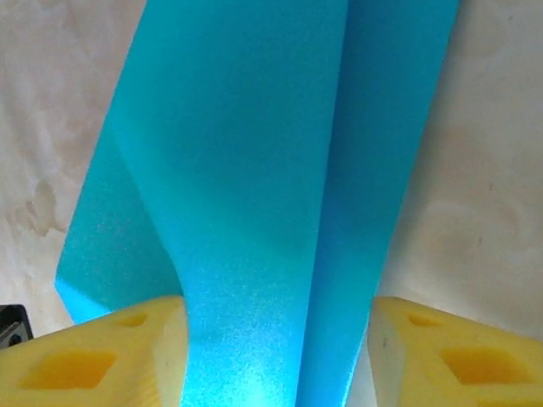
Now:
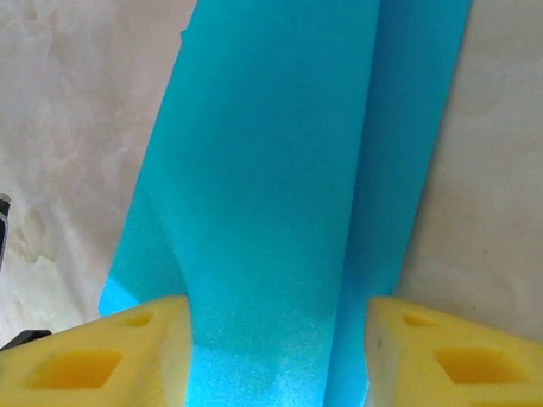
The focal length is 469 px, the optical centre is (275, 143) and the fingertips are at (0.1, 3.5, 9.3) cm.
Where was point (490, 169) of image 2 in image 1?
[495, 107]
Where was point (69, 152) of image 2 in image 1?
[82, 123]
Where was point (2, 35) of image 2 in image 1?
[15, 11]
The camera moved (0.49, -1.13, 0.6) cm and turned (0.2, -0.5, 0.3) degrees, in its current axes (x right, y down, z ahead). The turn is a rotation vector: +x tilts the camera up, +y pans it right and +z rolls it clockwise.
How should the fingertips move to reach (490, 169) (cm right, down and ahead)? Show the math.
Match in image 1: (495, 107)
Lens distortion: small
Corrected for the turn = (495, 107) rotated by (-0.2, 0.5, -0.3) degrees = (500, 107)
Parallax in y = 107 - 169 = -62 px
Pixels from centre = 107 - 143 = -36 px
Depth = (focal length * move down - pixels from centre * move ahead) / parallax = (469 * (-1.13) - (-36) * 0.6) / (-62) = (-529.97 - (-21.6)) / (-62) = -508.37 / (-62) = 8.2 cm
Right of the camera = (x - centre x) * depth / focal length = (490 - 275) * 8.2 / 469 = 3.8 cm
Down from the camera = (y - centre y) * depth / focal length = (169 - 143) * 8.2 / 469 = 0.5 cm
Offset = (right, down, depth) - fingertips = (3.8, 0.5, 8.2) - (0.1, 3.5, 9.3) = (3.7, -3.0, -1.1) cm
Is that point where the fingertips would close? no
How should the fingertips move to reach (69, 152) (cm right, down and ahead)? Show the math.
Match in image 1: (82, 123)
Lens distortion: small
Corrected for the turn = (82, 123) rotated by (-0.2, 0.5, -0.3) degrees = (87, 126)
Parallax in y = 126 - 152 = -26 px
Pixels from centre = 126 - 143 = -17 px
Depth = (focal length * move down - pixels from centre * move ahead) / parallax = (469 * (-1.13) - (-17) * 0.6) / (-26) = (-529.97 - (-10.2)) / (-26) = -519.77 / (-26) = 20.0 cm
Right of the camera = (x - centre x) * depth / focal length = (69 - 275) * 20.0 / 469 = -8.8 cm
Down from the camera = (y - centre y) * depth / focal length = (152 - 143) * 20.0 / 469 = 0.4 cm
Offset = (right, down, depth) - fingertips = (-8.8, 0.4, 20.0) - (0.1, 3.5, 9.3) = (-8.9, -3.1, 10.7) cm
Is that point where the fingertips would close? no
